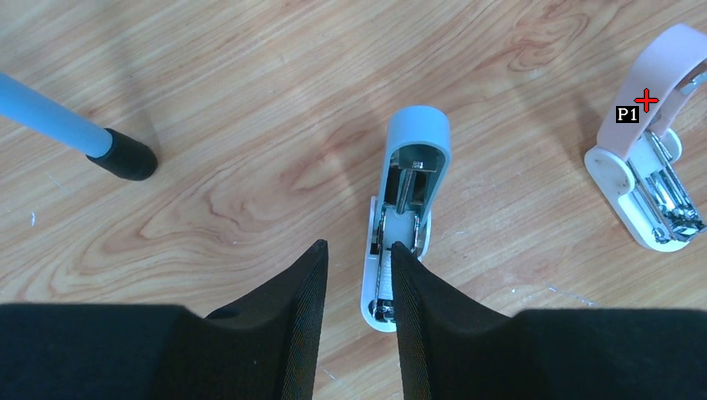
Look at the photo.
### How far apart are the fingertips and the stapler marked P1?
Approximately 11.8 centimeters

